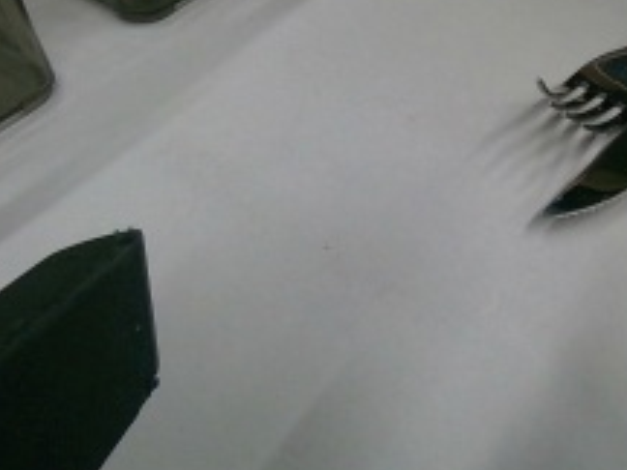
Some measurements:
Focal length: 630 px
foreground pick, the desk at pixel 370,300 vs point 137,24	The desk at pixel 370,300
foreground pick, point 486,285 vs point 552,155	Point 486,285
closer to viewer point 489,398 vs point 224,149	Point 489,398
